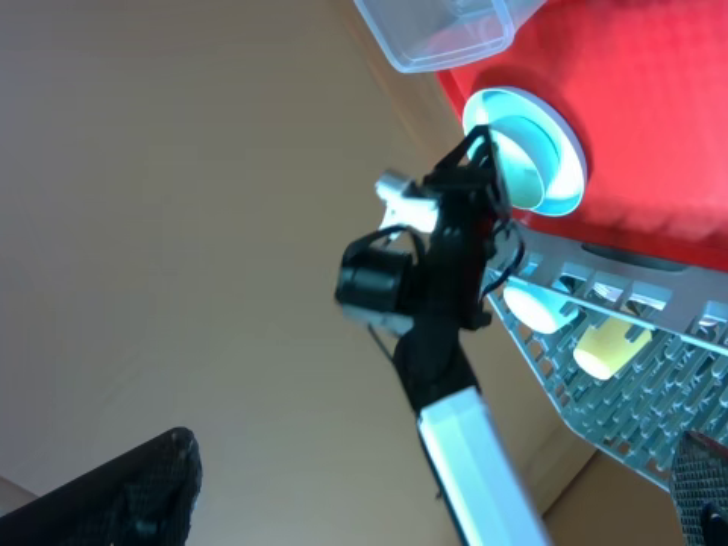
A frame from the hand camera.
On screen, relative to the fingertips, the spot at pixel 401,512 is lower.
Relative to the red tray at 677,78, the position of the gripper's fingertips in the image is lower.
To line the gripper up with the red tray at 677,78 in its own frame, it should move 0.196 m to the right and 0.049 m up.
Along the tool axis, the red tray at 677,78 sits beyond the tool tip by 0.360 m.
